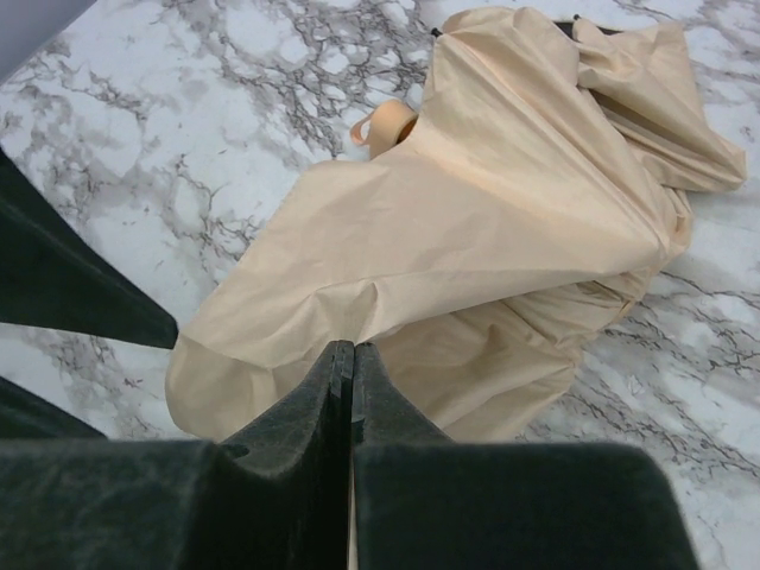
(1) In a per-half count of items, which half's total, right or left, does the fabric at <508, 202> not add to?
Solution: left
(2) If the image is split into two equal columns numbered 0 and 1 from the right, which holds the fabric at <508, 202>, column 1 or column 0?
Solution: column 0
